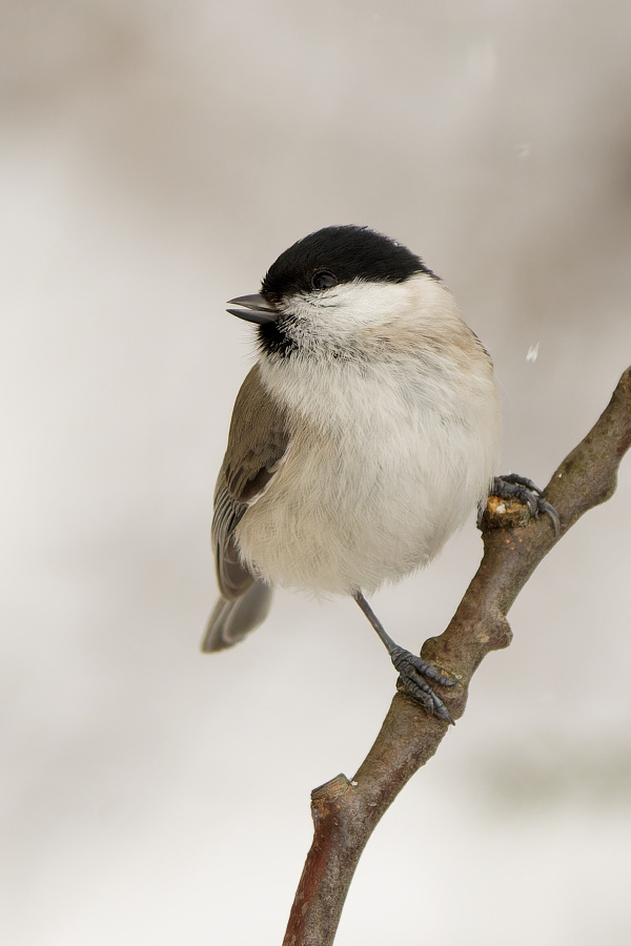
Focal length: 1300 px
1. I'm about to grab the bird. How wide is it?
5.4 centimeters.
